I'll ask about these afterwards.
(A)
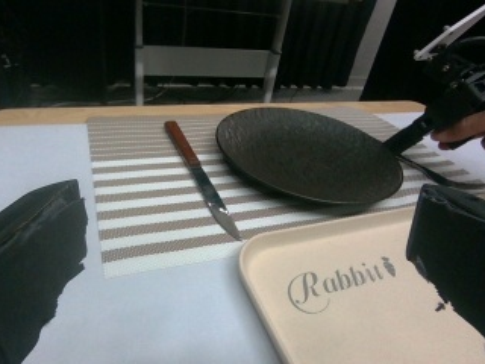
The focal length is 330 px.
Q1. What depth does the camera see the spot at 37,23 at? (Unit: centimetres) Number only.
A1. 149.3

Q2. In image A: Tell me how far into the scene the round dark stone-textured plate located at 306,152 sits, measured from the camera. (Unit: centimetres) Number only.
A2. 40.0

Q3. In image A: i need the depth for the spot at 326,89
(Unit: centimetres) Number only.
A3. 278.8

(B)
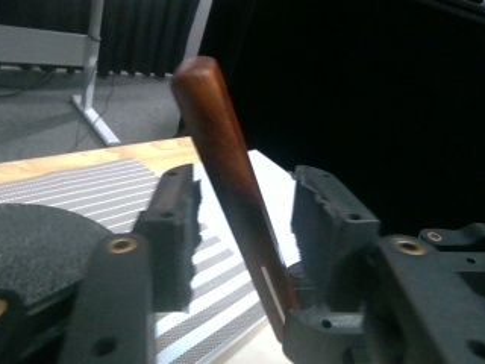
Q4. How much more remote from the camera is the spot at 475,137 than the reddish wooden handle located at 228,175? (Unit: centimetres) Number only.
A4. 73.4

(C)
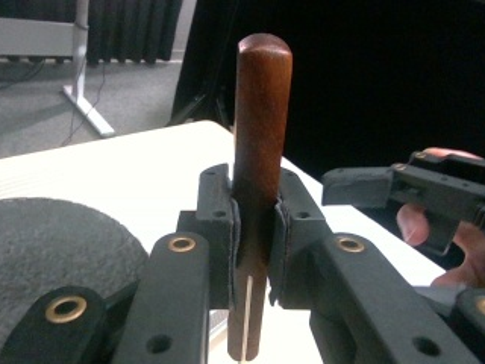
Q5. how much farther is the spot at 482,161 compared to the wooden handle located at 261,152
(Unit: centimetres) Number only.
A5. 11.5

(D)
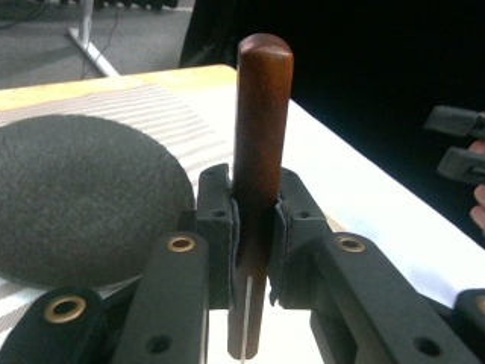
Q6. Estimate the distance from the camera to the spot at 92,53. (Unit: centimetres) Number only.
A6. 162.7

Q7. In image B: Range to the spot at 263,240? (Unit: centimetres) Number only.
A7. 9.1

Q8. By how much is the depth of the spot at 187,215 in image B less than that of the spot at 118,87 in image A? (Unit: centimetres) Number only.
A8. 201.6

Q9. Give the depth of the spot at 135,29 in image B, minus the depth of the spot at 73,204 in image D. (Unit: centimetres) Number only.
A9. 193.6

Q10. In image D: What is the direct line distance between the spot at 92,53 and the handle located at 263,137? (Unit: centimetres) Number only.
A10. 185.2

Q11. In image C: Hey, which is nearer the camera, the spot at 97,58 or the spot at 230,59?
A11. spot at 230,59

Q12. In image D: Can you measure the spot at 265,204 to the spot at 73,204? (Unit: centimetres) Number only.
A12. 25.7

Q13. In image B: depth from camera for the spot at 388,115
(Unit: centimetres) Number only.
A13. 95.0

